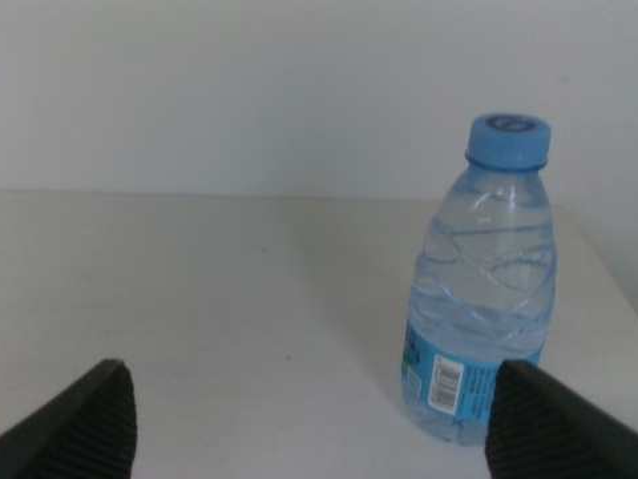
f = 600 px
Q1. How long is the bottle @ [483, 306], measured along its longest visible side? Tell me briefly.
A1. The span of the bottle @ [483, 306] along its longest direction is 6 inches.

